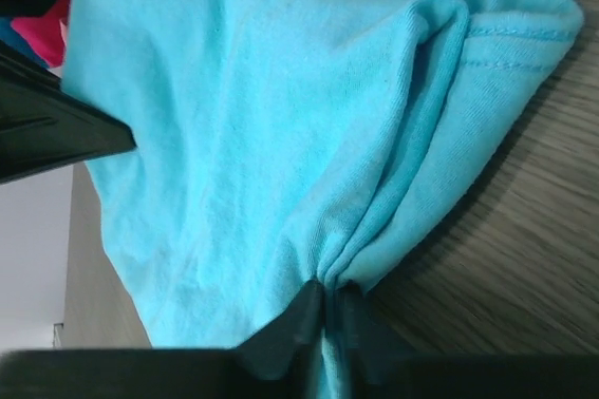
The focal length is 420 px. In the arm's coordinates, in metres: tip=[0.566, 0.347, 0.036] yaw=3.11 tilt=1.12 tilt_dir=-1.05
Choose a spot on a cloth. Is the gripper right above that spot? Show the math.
Cloth: pixel (312, 124)
Where the gripper would land: (350, 288)
Offset right in the picture ≈ -0.001 m
Offset up in the picture ≈ 0.059 m
Picture right, in the arm's axes = (cos(yaw), sin(yaw)) = (cos(3.11), sin(3.11)) = (-1.000, 0.032)
Picture up, in the arm's axes = (-sin(yaw), cos(yaw)) = (-0.032, -1.000)
Move = offset right · picture right + offset up · picture up = -0.001 · (-1.000, 0.032) + 0.059 · (-0.032, -1.000) = (-0.001, -0.059) m
Target = tip + move = (0.566, 0.347) + (-0.001, -0.059) = (0.565, 0.288) m
Length of the move = √((-0.001)² + (-0.059)²) = 0.059 m
Lined up (within 0.02 m)? 0.059 ≥ 0.02, so no
